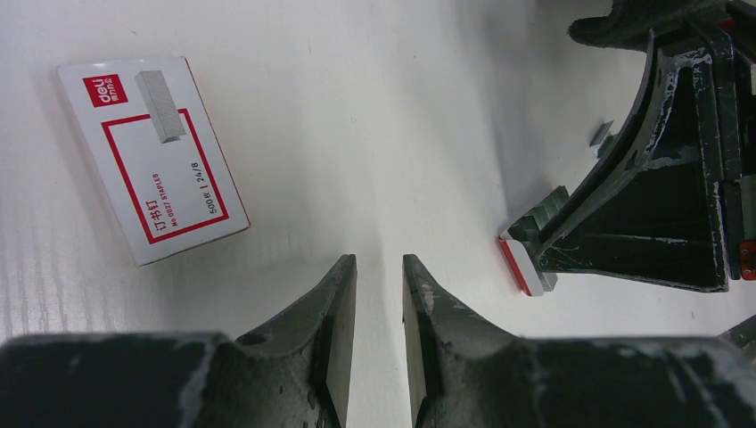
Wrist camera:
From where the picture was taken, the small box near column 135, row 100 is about 13cm away.
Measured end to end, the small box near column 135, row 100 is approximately 7cm.
